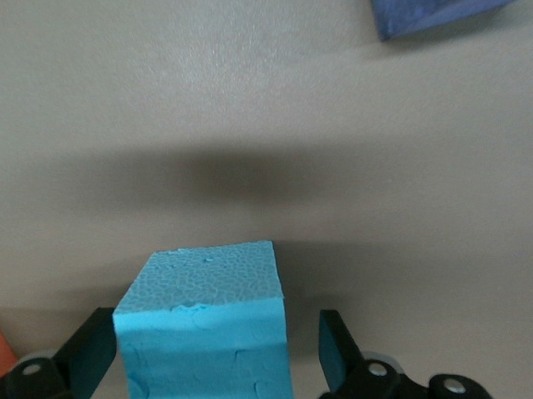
What's the left-right separation from the fingertips to the block located at (199, 318)? 3 mm left
To center the gripper's aim on the block located at (199, 318), which vertical direction in the camera picture? up
